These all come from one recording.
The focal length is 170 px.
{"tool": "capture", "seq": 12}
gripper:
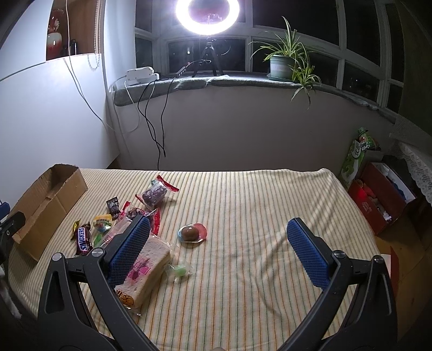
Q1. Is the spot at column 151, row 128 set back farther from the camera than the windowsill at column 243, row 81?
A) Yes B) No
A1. A)

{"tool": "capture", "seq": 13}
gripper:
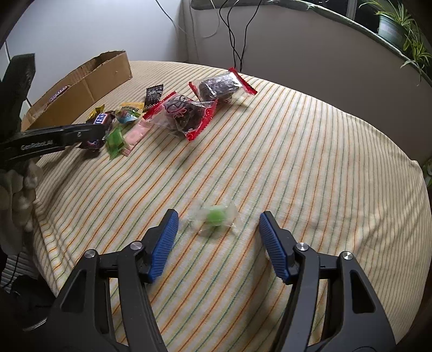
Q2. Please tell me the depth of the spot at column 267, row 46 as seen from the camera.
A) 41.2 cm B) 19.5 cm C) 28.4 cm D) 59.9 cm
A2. A)

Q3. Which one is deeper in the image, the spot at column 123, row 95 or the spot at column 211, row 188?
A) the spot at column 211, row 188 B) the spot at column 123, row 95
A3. B)

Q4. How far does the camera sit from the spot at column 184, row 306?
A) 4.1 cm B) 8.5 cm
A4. B)

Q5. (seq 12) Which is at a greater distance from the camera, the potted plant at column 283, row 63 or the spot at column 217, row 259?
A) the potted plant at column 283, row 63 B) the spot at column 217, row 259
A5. A)

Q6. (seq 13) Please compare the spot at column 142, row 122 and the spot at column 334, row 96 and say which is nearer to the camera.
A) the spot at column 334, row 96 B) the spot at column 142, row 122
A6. B)

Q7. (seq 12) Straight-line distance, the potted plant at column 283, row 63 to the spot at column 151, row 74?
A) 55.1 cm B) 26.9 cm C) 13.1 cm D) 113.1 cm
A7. A)

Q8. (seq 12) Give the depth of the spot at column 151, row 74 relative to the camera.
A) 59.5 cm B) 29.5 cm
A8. A)

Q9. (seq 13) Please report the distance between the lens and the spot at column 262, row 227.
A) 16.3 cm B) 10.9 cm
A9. B)

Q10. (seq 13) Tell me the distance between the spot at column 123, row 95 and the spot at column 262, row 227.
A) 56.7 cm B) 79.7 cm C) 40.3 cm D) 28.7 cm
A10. D)

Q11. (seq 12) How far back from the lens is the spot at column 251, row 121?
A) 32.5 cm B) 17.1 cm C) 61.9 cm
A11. C)

